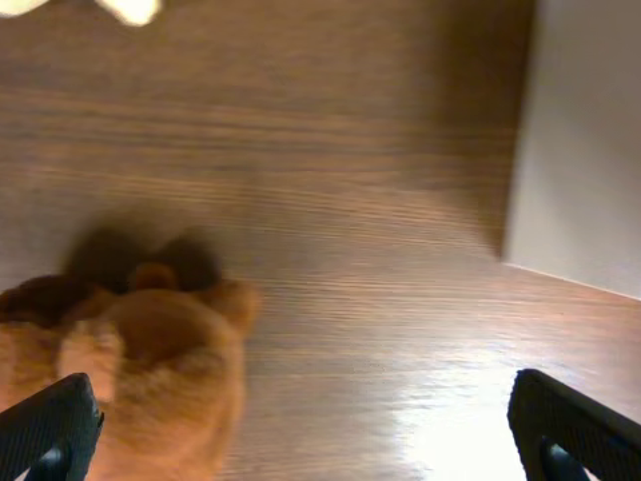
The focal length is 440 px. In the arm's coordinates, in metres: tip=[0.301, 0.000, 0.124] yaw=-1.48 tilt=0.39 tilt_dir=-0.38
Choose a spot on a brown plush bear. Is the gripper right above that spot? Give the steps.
Brown plush bear: at (154, 340)
Spot straight below the gripper: (259, 276)
Gap right in the picture ≈ -0.043 m
Gap up in the picture ≈ -0.009 m
Picture right, in the arm's axes = (cos(yaw), sin(yaw)) = (cos(-1.48), sin(-1.48)) = (0.091, -0.996)
Picture up, in the arm's axes = (-sin(yaw), cos(yaw)) = (0.996, 0.091)
Move = gap right · picture right + gap up · picture up = -0.043 · (0.091, -0.996) + (-0.009) · (0.996, 0.091) = (-0.013, 0.042) m
New position = tip + move = (0.301, 0.000) + (-0.013, 0.042) = (0.288, 0.042) m
Distance to move = √((-0.013)² + 0.042²) = 0.044 m
Lined up (within 0.02 m)? 0.044 ≥ 0.02, so no
